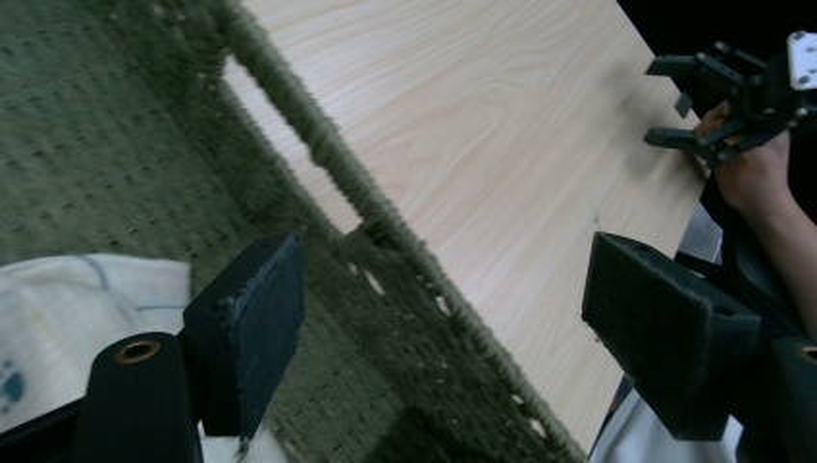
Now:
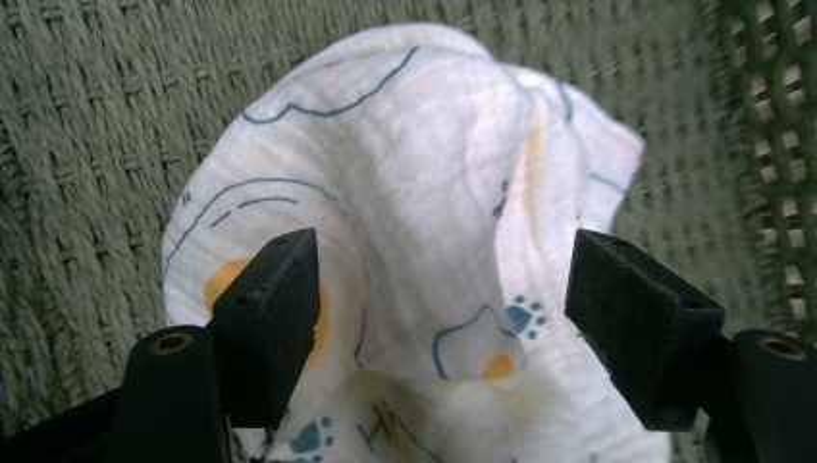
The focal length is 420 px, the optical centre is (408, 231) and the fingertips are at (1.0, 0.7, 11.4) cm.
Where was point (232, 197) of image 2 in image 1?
out of view
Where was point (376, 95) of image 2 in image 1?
out of view
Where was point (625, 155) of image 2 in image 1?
[172, 280]
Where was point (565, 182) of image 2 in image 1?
[100, 332]
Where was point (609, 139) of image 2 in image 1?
[153, 275]
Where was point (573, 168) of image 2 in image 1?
[104, 318]
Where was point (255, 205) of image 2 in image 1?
out of view
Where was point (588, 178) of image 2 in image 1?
[138, 311]
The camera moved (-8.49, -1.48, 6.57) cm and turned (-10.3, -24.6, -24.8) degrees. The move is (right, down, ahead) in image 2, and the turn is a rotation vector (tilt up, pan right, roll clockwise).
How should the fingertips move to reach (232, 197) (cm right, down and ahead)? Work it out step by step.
In image 1: out of view, so can't triangulate
Depth ≈ 11.5 cm
Right of the camera = (x − centre x) × depth ÷ focal length = (232 − 408) × 11.5 ÷ 420 = -4.8 cm
Down from the camera = (y − centre y) × depth ÷ focal length = (197 − 231) × 11.5 ÷ 420 = -0.9 cm
Offset = (right, down, depth) − fingertips = (-4.8, -0.9, 11.5) − (1.0, 0.7, 11.4) = (-5.8, -1.6, 0.1) cm
Between the fingers? no
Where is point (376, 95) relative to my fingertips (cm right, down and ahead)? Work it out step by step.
In image 1: out of view, so can't triangulate
Depth ≈ 10.5 cm
Right of the camera = (x − centre x) × depth ÷ focal length = (376 − 408) × 10.5 ÷ 420 = -0.8 cm
Down from the camera = (y − centre y) × depth ÷ focal length = (95 − 231) × 10.5 ÷ 420 = -3.4 cm
Offset = (right, down, depth) − fingertips = (-0.8, -3.4, 10.5) − (1.0, 0.7, 11.4) = (-1.8, -4.1, -0.9) cm
Between the fingers? no
